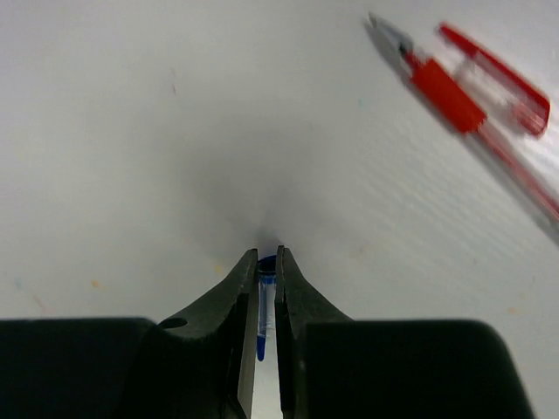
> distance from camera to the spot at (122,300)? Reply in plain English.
The camera is 17.2 centimeters from the spot at (122,300).
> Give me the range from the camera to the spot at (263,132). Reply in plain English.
13.9 centimeters from the camera.
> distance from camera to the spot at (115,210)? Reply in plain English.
That's 16.0 centimeters.
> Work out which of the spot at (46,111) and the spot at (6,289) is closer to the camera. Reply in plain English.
That would be the spot at (46,111).
